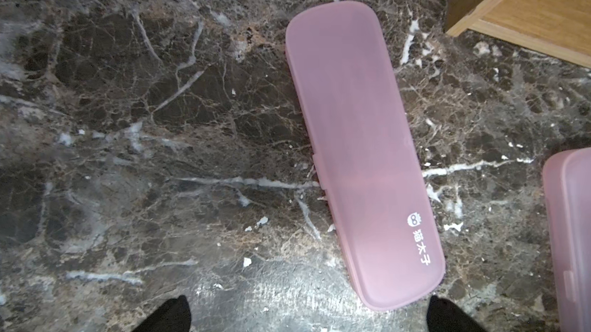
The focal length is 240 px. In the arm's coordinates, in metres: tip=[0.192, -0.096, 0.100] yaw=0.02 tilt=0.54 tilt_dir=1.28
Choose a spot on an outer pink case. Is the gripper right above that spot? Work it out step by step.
Outer pink case: at (367, 166)
Going straight down, the gripper lands at: (292, 250)
Offset right in the picture ≈ 0.054 m
Offset up in the picture ≈ 0.059 m
Picture right, in the arm's axes = (cos(yaw), sin(yaw)) = (cos(0.02), sin(0.02)) = (1.000, 0.020)
Picture up, in the arm's axes = (-sin(yaw), cos(yaw)) = (-0.020, 1.000)
Move = offset right * picture right + offset up * picture up = 0.054 * (1.000, 0.020) + 0.059 * (-0.020, 1.000) = (0.053, 0.060) m
Target = tip + move = (0.192, -0.096) + (0.053, 0.060) = (0.245, -0.036) m
Length of the move = sqrt(0.053^2 + 0.060^2) = 0.080 m
Lined up (within 0.02 m)? 0.080 >= 0.02, so no
